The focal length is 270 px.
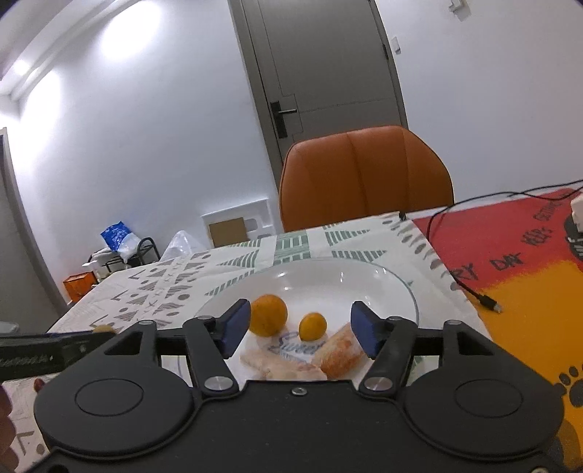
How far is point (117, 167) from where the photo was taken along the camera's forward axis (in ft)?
5.278

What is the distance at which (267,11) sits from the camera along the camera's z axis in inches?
48.65

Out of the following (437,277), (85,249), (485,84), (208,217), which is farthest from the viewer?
(85,249)

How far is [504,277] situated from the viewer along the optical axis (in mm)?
243

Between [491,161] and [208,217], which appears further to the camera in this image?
[208,217]

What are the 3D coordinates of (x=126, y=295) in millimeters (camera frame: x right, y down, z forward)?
(-317, 101, 419)

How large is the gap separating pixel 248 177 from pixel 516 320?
5.340ft

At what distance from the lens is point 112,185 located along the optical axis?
1.655 metres

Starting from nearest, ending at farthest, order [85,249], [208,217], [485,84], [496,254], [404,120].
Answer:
[496,254], [485,84], [404,120], [208,217], [85,249]

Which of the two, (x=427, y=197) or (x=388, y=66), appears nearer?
(x=427, y=197)

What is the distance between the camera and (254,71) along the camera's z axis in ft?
4.580

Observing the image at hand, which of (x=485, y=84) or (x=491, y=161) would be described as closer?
(x=485, y=84)

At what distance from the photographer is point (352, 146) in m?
0.732

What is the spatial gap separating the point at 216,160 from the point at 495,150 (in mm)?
1509

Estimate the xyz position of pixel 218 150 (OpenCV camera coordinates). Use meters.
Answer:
(-0.511, -0.565, 1.589)

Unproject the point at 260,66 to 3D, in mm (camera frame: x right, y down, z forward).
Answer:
(-235, -1050, 1385)

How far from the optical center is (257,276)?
0.992ft

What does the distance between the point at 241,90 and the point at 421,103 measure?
1.048 m

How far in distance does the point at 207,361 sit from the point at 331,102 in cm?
166.0

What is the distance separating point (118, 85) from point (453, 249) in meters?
2.130

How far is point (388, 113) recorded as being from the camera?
1.477 meters

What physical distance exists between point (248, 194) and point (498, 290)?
1.598 meters

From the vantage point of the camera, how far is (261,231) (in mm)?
1752
